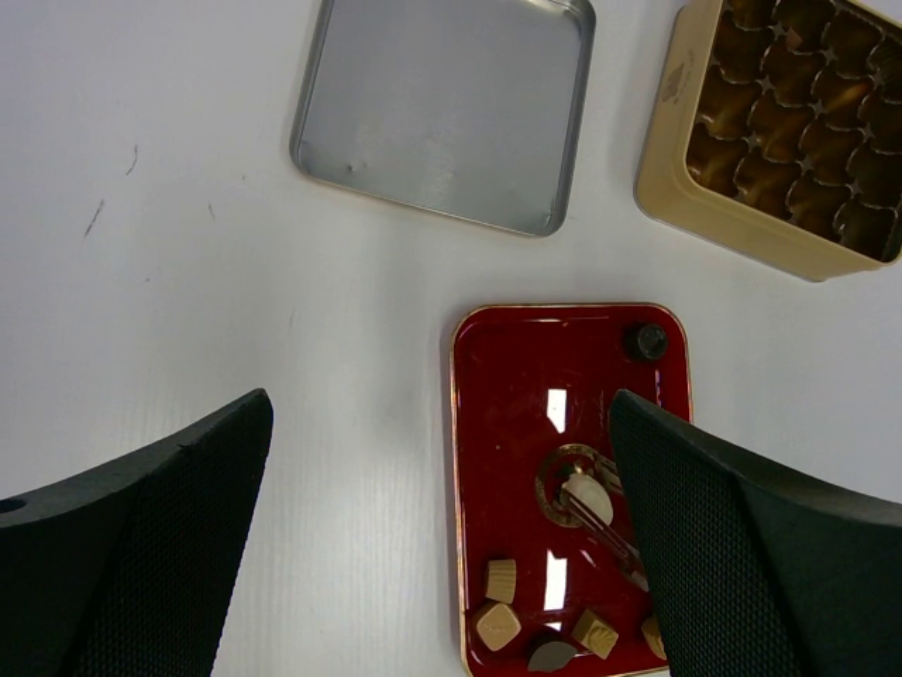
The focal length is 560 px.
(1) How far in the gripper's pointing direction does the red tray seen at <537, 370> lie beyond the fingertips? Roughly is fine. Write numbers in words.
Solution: Fourteen centimetres
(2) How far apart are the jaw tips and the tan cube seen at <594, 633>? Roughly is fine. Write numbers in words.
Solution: Twenty-seven centimetres
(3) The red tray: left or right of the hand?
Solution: Right
